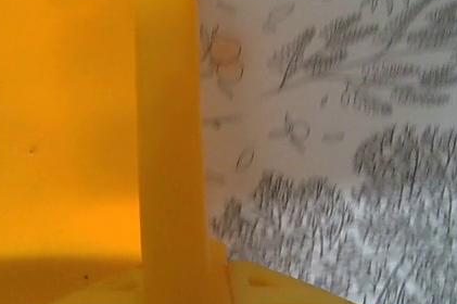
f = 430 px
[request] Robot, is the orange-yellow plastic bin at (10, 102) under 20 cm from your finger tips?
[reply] Yes.
